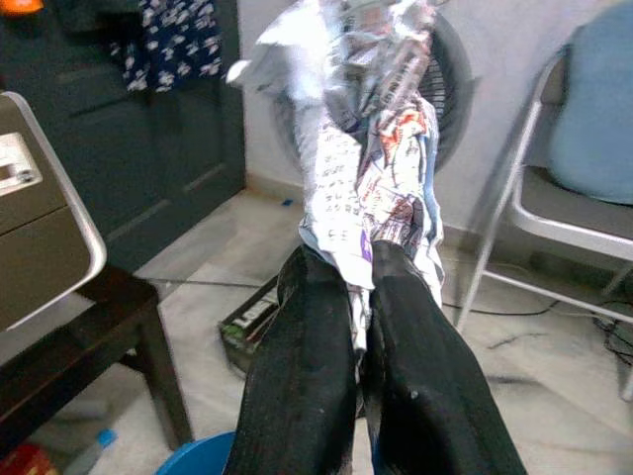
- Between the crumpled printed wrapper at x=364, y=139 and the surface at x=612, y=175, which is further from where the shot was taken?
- The farther one is the surface at x=612, y=175.
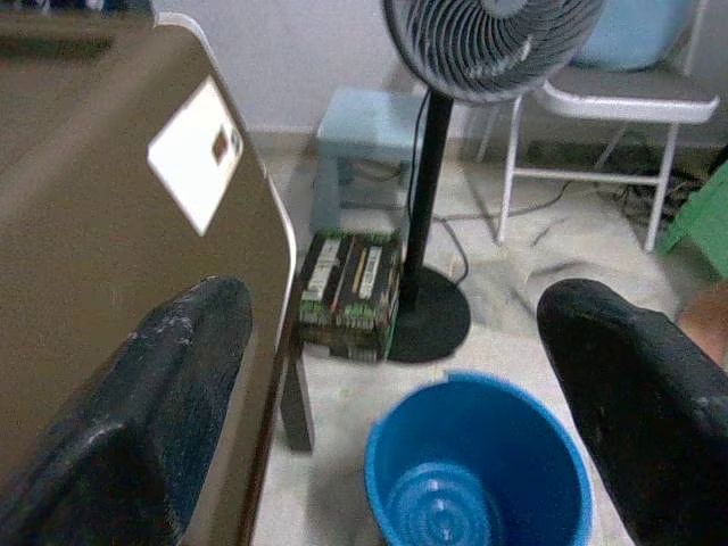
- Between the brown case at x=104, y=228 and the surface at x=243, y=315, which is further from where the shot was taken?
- The farther one is the brown case at x=104, y=228.
